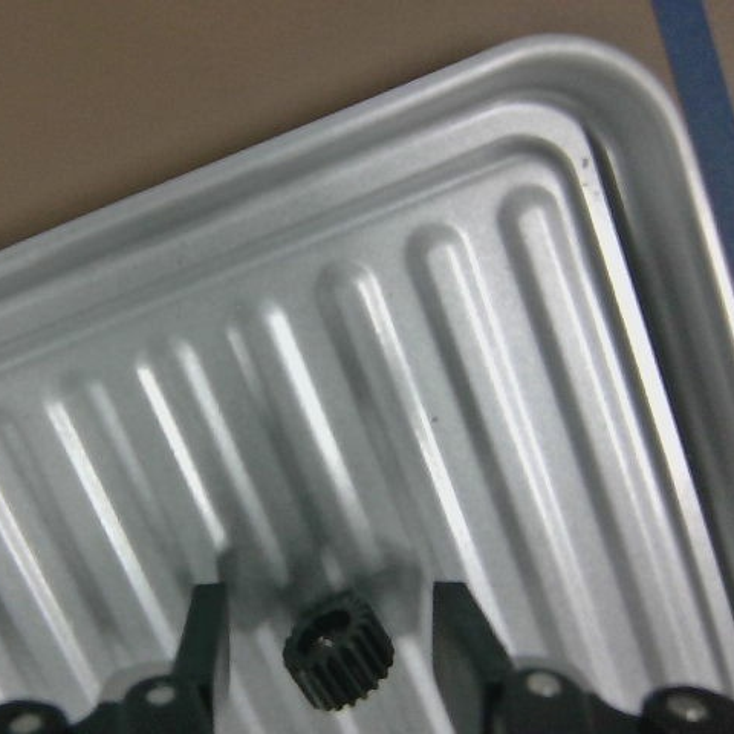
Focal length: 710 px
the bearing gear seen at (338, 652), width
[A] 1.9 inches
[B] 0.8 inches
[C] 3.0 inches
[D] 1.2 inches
[B]
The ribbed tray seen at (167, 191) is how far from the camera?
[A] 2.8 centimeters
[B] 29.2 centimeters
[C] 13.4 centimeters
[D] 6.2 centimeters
[C]
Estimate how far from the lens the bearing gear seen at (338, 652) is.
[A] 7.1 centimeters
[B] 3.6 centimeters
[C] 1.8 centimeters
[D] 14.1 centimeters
[D]
